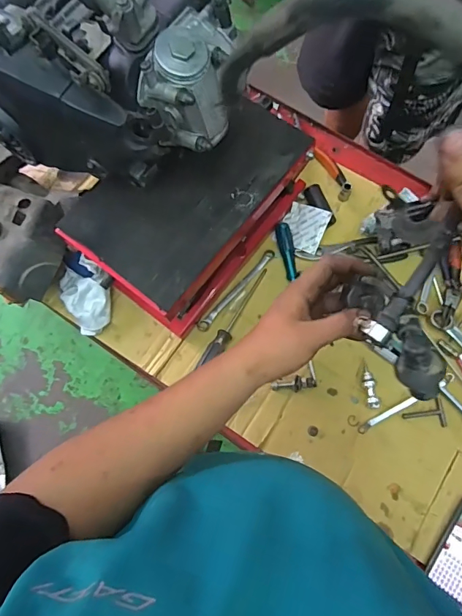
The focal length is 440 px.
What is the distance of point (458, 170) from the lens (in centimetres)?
23.2

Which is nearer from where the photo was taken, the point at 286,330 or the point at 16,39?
the point at 286,330

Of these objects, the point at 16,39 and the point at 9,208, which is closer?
the point at 16,39

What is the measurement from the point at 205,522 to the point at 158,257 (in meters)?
0.42

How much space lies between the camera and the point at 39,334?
4.931 ft

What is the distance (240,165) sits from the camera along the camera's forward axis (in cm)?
68.4

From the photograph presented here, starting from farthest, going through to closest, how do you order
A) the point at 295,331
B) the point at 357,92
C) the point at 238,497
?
the point at 357,92 > the point at 295,331 > the point at 238,497

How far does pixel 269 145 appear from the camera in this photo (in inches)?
27.14

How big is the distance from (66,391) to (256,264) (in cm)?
96.2

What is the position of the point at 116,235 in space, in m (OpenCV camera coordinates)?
(-0.172, -0.109, 0.664)

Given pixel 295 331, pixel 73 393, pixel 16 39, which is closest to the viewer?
pixel 295 331

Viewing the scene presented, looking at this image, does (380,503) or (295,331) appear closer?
(295,331)

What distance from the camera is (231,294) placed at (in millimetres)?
784

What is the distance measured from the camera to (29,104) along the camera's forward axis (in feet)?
1.65

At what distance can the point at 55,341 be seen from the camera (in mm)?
1494

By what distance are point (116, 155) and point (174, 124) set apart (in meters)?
0.09

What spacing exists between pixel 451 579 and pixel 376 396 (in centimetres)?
27.9

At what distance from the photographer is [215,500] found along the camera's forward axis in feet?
1.08

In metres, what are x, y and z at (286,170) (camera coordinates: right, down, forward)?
(0.084, -0.210, 0.670)

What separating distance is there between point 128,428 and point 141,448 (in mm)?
21

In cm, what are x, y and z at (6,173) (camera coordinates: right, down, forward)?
(-39.7, -23.8, 78.0)

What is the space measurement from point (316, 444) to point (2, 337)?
121.8cm

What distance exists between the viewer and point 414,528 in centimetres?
67.8
